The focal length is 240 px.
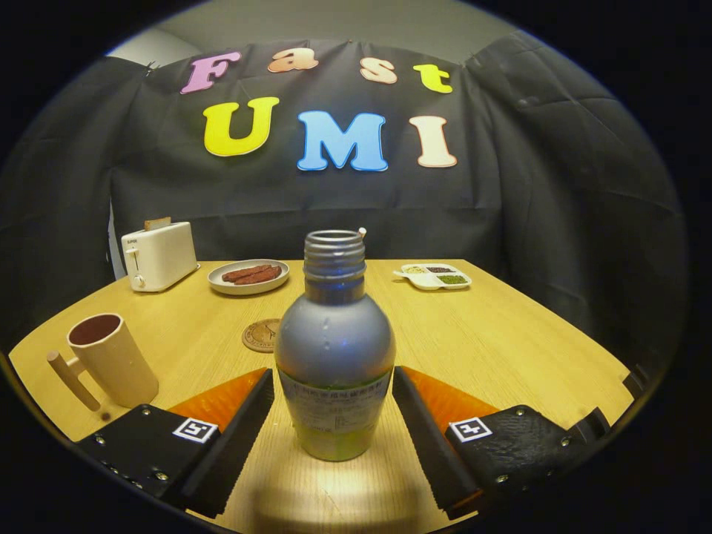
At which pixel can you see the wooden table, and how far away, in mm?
(495, 341), 306 mm

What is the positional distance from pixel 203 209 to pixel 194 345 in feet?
2.350

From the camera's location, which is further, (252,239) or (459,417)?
(252,239)

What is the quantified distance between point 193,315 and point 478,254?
0.906 meters

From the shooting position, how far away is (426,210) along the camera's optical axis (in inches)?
32.53

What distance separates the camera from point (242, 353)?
0.271 meters

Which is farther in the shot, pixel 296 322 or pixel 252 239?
pixel 252 239

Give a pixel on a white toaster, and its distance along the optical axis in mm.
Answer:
[158,256], 460 mm

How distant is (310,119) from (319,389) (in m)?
0.937

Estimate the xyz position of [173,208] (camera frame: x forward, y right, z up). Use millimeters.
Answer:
(751, -728, 286)

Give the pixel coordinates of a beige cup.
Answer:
[113, 359]

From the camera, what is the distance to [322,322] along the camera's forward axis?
10.3 cm

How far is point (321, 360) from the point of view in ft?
0.319

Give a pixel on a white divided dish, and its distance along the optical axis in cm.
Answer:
(433, 277), 54.8 cm

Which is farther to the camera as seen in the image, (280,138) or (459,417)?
(280,138)

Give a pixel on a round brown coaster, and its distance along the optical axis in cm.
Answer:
(262, 334), 31.6 cm

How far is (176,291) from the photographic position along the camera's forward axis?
18.22 inches

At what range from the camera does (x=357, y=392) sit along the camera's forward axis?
10.3 cm

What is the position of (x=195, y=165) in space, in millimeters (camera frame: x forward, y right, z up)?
(718, -612, 467)

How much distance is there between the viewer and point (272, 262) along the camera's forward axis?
0.611m

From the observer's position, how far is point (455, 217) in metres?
0.826

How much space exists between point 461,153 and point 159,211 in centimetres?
124.7
